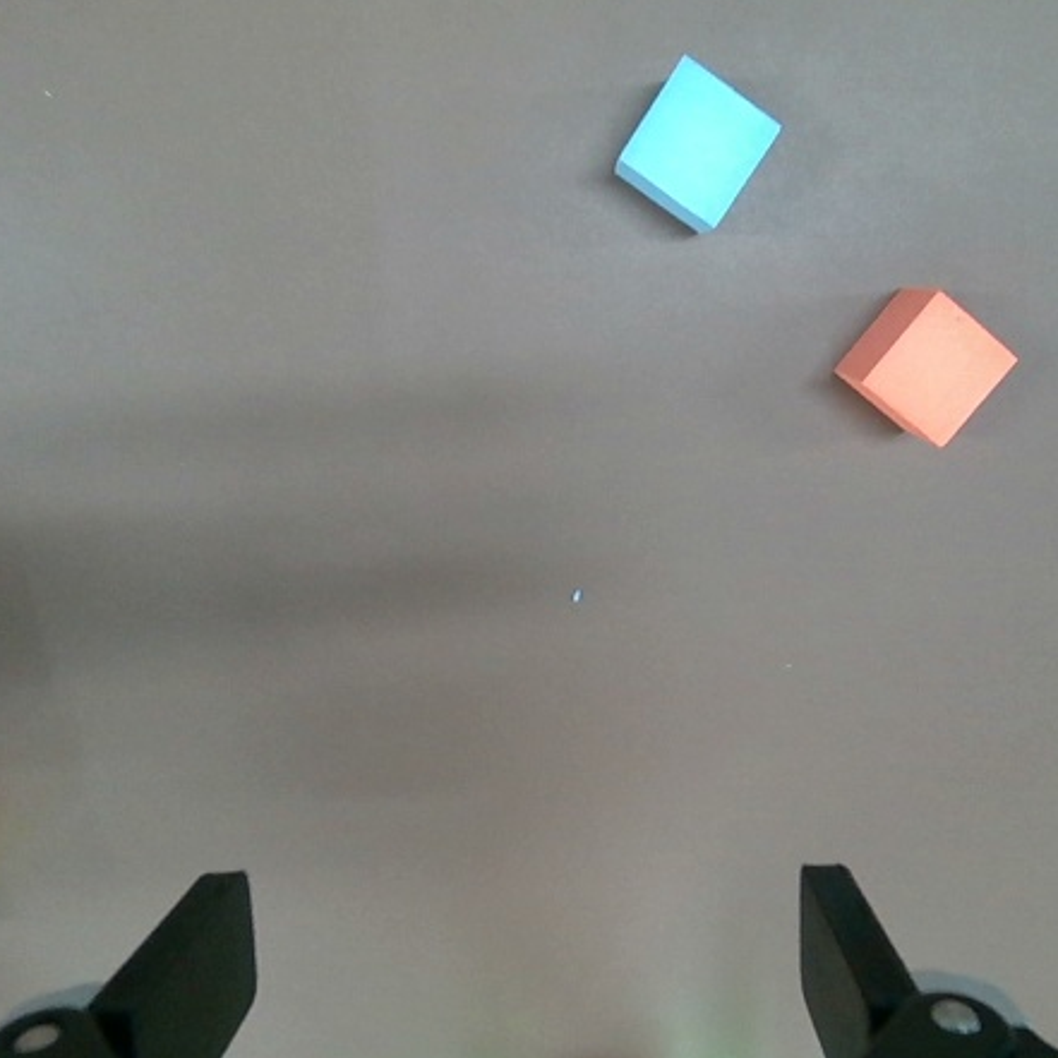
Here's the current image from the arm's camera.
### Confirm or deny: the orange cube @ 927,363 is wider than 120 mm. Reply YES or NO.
NO

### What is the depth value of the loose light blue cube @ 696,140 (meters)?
Roughly 0.462 m

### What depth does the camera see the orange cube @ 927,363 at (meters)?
Roughly 0.493 m

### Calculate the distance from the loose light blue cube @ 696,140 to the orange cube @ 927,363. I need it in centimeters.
Roughly 16.7 cm

